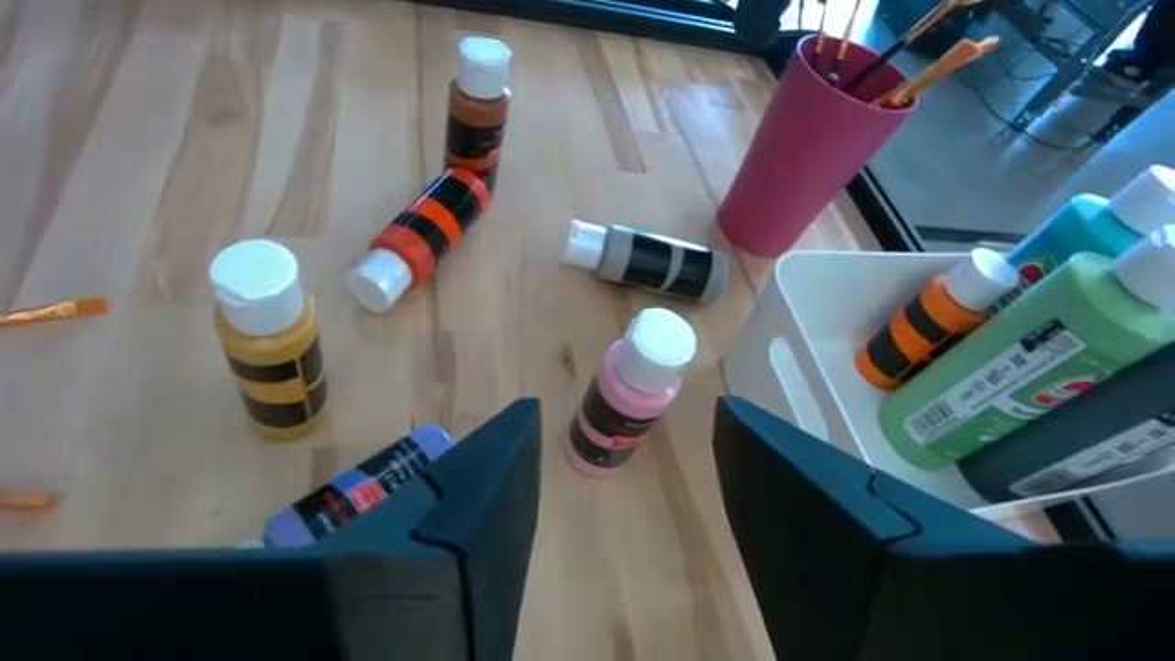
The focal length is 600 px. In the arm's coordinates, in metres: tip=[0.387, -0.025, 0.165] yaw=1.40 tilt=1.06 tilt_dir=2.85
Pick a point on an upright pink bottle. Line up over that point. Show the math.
Upright pink bottle: at (625, 397)
Spot straight below the gripper: (523, 638)
Error right in the picture ≈ 0.027 m
Error up in the picture ≈ 0.074 m
Picture right, in the arm's axes = (cos(yaw), sin(yaw)) = (cos(1.40), sin(1.40)) = (0.170, 0.985)
Picture up, in the arm's axes = (-sin(yaw), cos(yaw)) = (-0.985, 0.170)
Move = error right × picture right + error up × picture up = 0.027 × (0.170, 0.985) + 0.074 × (-0.985, 0.170) = (-0.068, 0.039) m
New position = tip + move = (0.387, -0.025) + (-0.068, 0.039) = (0.319, 0.014) m
Length of the move = √((-0.068)² + 0.039²) = 0.078 m
Lined up to begin with (within 0.02 m)? 0.078 ≥ 0.02, so no
